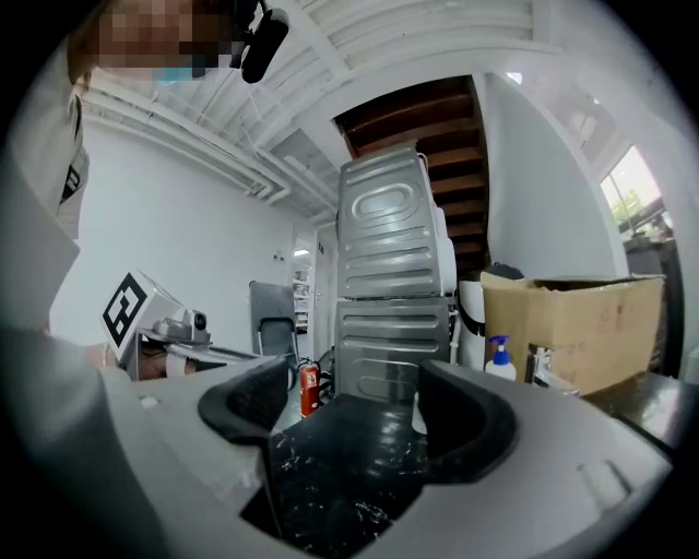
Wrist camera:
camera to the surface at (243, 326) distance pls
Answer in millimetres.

1619 millimetres, roughly.

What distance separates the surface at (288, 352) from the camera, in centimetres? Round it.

The surface at (288, 352) sits about 184 centimetres away.

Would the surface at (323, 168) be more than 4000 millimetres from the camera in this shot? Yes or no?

No.

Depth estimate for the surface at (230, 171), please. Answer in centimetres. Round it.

153 centimetres from the camera.

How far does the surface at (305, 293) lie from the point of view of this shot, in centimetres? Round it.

259 centimetres from the camera.

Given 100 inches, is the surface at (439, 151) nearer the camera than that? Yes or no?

Yes.

